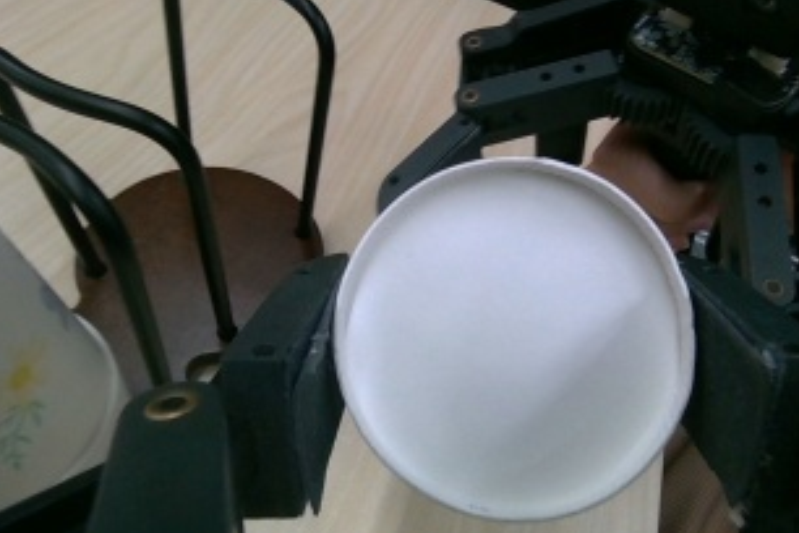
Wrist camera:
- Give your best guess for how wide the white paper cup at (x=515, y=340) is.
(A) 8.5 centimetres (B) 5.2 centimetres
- B
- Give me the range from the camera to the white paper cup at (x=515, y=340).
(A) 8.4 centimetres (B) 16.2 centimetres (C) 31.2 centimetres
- A
